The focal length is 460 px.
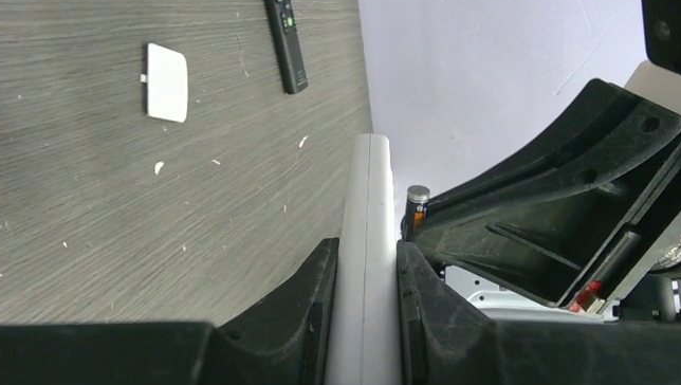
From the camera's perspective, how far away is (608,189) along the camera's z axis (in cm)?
18.6

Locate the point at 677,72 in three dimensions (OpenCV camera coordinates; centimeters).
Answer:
(15.3, -5.4, 19.4)

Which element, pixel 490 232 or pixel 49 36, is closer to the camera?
pixel 490 232

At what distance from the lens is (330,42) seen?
62.1cm

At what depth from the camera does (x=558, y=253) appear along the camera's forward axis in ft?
0.659

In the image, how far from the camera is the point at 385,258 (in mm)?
118

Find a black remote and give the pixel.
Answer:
(277, 14)

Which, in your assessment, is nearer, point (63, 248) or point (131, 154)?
point (63, 248)

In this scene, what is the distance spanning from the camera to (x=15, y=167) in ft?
0.758

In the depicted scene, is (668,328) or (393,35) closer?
(668,328)

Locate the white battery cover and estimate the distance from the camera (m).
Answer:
[165,83], 0.321 m

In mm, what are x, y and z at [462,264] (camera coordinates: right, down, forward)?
(56, 33, 206)

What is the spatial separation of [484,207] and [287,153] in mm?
329

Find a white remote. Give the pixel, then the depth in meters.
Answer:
(368, 200), 0.144 meters

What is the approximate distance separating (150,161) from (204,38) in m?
0.116

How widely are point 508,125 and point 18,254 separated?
2.304ft

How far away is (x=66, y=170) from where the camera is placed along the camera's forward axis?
25.6cm

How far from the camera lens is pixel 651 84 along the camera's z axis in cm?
20.2

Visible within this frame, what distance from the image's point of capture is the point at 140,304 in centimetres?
30.3

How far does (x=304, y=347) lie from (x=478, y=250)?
6.30 inches
